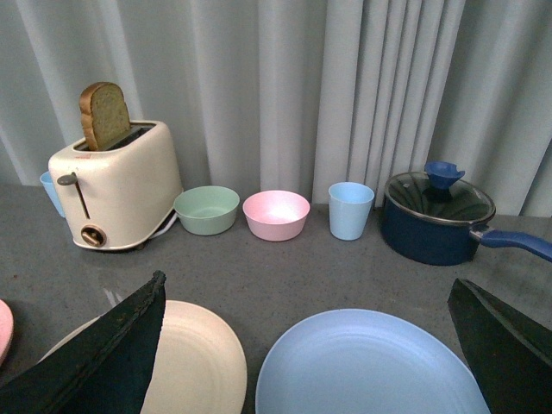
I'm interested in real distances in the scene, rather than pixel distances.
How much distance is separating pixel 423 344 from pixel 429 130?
35.9 cm

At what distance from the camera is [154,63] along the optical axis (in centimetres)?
60.3

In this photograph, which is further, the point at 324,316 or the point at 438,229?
the point at 438,229

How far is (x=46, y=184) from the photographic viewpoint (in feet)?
1.915

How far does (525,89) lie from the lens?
0.555 meters

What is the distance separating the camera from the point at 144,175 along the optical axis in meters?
0.538

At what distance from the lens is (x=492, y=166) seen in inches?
25.14

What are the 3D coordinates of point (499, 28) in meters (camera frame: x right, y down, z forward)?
(0.330, -0.271, 0.502)

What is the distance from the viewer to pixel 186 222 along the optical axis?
57.8 centimetres

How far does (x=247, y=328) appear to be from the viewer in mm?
427

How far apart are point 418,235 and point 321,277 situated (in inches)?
6.35

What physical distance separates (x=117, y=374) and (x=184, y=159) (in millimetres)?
662

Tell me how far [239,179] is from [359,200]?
0.241 meters

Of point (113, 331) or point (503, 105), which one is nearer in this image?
point (113, 331)

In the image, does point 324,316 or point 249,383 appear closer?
point 249,383

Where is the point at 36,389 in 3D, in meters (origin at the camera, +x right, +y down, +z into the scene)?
(-0.041, 0.031, 0.059)

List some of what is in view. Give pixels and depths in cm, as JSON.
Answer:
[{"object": "blue plate", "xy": [371, 366], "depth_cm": 37.9}, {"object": "cream plate", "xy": [194, 357], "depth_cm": 38.1}]

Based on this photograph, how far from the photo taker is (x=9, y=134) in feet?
2.218
